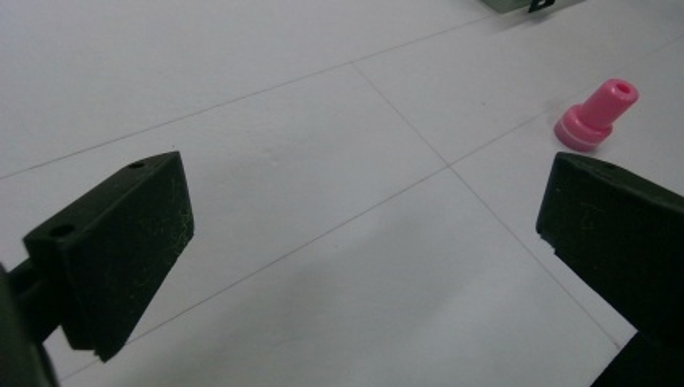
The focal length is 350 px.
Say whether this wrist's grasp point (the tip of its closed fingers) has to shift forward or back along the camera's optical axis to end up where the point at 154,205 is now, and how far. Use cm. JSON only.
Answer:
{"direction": "back", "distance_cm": 3.4}

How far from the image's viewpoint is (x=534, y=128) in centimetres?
21.1

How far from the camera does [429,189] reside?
177mm

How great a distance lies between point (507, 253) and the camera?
16.3cm

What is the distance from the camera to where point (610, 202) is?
2.74 inches

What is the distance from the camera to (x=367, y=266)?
0.150 meters

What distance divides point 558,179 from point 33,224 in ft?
0.613

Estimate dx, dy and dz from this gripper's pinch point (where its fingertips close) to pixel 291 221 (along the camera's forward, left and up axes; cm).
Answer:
(4.9, 2.7, -1.7)

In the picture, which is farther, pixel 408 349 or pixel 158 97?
pixel 158 97

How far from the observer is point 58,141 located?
6.42 inches

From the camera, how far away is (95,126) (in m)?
0.170

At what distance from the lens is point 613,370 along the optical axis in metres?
0.140

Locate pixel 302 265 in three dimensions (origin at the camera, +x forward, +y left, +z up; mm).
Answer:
(147, 17, -30)

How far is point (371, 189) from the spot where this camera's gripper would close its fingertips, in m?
0.065

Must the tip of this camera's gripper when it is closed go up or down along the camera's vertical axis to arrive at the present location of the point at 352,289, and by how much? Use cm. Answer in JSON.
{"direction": "down", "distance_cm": 4.4}

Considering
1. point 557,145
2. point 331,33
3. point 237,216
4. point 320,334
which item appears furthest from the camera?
point 331,33

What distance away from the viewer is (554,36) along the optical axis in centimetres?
27.0

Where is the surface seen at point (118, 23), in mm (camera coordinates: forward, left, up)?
(213, 137, 104)

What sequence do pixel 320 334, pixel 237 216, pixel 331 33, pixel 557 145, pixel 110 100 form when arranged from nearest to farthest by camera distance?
pixel 320 334 → pixel 237 216 → pixel 110 100 → pixel 557 145 → pixel 331 33

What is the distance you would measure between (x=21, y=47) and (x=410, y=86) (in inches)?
8.64

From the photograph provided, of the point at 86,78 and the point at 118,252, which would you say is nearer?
the point at 118,252

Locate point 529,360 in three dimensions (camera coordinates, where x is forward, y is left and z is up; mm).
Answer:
(139, -75, -67)

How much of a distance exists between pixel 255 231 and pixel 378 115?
0.316 ft

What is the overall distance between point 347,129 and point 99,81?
0.135 metres

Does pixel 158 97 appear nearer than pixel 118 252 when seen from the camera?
No

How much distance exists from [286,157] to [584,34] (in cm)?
26.8
